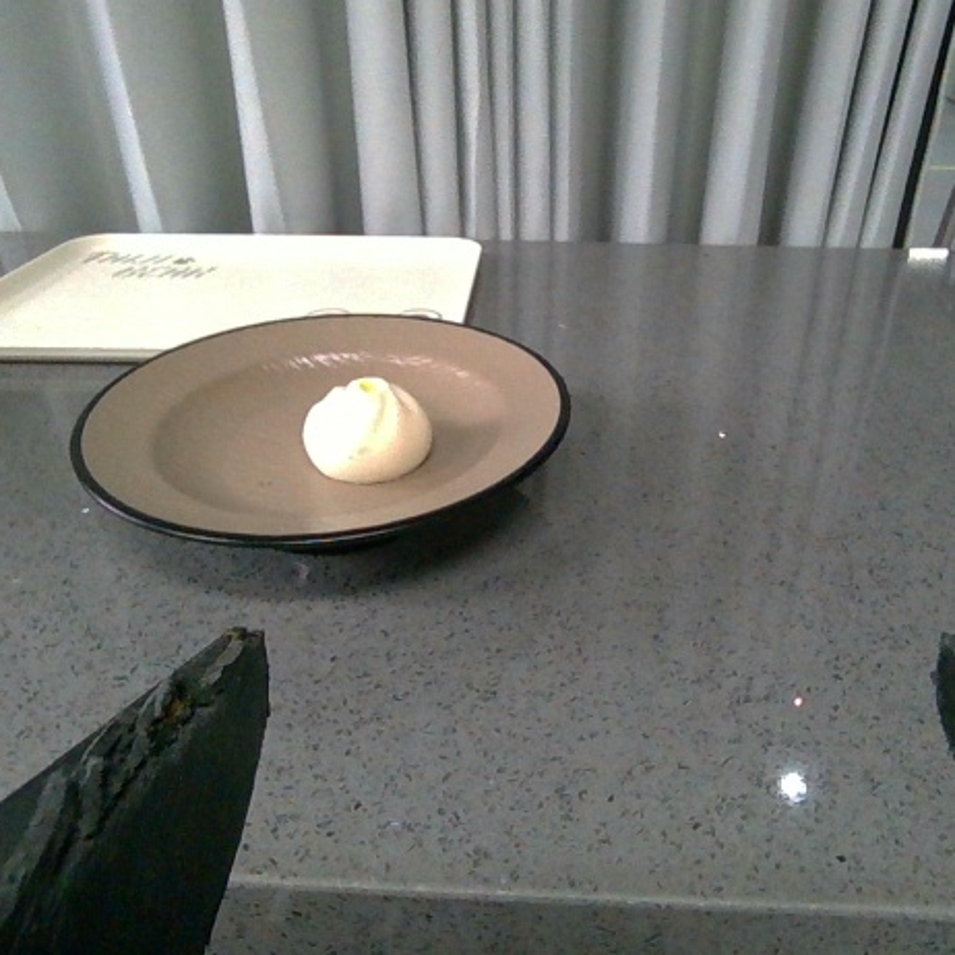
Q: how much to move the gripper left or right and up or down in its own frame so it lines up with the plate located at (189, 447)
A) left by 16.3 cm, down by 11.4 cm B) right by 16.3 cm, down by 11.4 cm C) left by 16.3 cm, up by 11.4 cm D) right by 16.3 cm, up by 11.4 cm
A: A
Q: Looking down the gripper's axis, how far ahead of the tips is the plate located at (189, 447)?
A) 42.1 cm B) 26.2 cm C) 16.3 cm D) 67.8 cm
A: B
